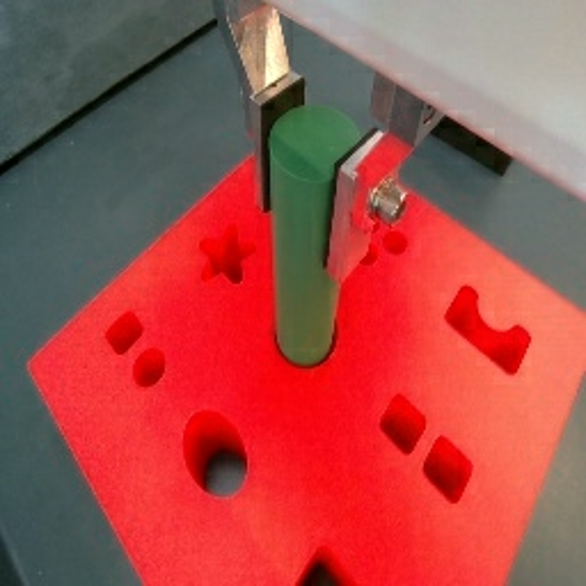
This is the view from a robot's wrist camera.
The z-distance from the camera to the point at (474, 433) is 17.3 centimetres.
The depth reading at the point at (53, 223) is 31.5 centimetres.
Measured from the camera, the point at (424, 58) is 6.8 centimetres away.
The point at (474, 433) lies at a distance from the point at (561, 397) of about 5.0 centimetres.
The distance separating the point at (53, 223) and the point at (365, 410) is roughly 29.5 centimetres.
